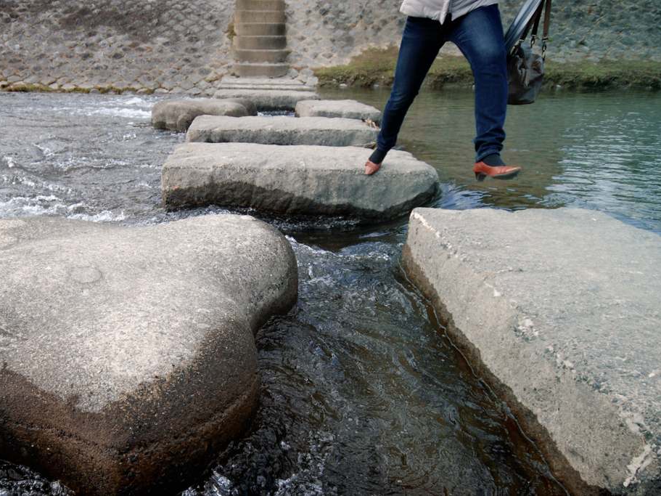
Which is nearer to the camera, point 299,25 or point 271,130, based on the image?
point 271,130

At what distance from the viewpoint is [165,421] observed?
1.26 metres

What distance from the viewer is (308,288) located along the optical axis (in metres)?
2.39

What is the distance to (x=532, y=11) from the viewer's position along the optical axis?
258 centimetres

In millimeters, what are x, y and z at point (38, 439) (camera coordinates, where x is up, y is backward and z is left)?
(-514, -1315, 783)

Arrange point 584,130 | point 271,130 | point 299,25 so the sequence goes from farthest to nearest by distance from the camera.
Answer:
point 299,25 > point 584,130 > point 271,130

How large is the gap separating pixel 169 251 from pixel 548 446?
152 centimetres

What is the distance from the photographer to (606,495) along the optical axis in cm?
121

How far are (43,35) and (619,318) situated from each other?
12.6 metres

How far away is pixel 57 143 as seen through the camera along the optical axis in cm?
519

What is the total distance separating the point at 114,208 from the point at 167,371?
7.89 feet

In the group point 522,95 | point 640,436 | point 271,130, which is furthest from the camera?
point 271,130

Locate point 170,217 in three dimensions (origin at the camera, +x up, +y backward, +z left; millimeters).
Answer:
(199, -3175, 1041)

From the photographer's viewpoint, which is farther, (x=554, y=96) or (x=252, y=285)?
(x=554, y=96)

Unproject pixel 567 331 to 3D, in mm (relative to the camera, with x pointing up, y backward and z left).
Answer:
(-258, -1468, -731)

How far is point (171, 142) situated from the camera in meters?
5.42

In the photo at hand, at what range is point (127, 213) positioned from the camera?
328 cm

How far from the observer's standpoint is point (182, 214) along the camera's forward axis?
10.5 feet

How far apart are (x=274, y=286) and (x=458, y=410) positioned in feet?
2.92

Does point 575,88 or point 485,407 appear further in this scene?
point 575,88

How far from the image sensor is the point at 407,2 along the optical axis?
2.65 metres

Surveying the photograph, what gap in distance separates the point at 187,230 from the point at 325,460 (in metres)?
1.19

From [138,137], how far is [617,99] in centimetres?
900
